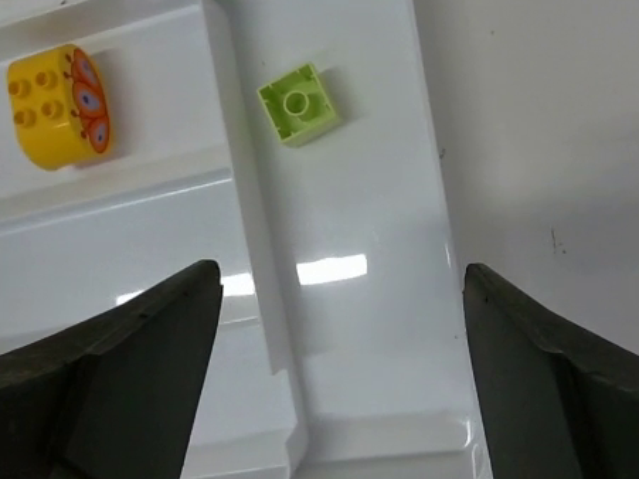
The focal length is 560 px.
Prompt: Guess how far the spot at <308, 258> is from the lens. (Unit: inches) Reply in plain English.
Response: Approximately 11.8 inches.

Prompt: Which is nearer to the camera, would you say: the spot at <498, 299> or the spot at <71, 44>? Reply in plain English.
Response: Looks like the spot at <498, 299>.

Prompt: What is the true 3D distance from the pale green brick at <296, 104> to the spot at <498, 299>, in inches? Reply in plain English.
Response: That's roughly 7.8 inches.

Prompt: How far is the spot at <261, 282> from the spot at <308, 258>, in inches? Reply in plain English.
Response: They're about 1.1 inches apart.

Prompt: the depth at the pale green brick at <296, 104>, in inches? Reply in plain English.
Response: Close to 11.3 inches.

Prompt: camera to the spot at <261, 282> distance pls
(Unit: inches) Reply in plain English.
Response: 11.3 inches, roughly.

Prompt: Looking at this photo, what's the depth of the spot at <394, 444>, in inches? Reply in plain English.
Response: Roughly 11.5 inches.

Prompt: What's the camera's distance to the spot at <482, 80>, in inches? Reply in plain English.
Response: 10.9 inches or so.

